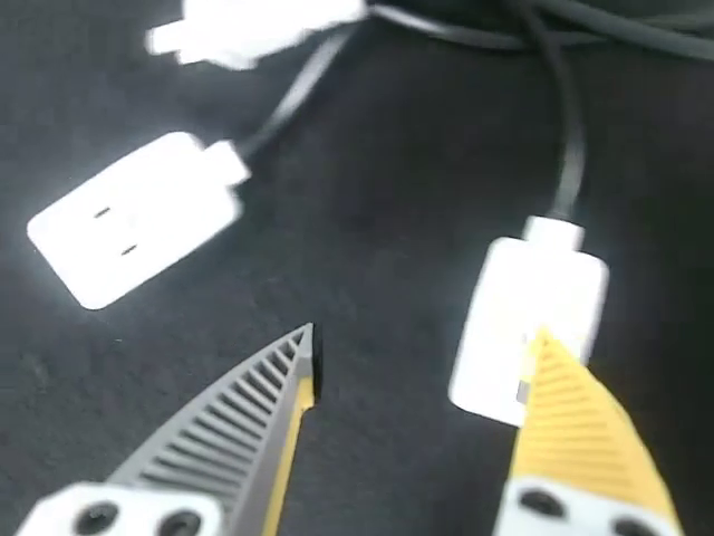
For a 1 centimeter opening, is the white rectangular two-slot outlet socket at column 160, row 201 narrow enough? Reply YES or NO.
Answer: NO.
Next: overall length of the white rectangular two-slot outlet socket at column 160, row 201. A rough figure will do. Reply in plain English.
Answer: In the real world, the longest dimension of the white rectangular two-slot outlet socket at column 160, row 201 is about 6 centimeters.
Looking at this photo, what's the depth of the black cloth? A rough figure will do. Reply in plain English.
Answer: The black cloth sits 15 centimeters from the camera.
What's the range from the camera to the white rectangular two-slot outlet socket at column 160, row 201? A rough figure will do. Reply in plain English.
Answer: The white rectangular two-slot outlet socket at column 160, row 201 has a depth from the camera of 13 centimeters.
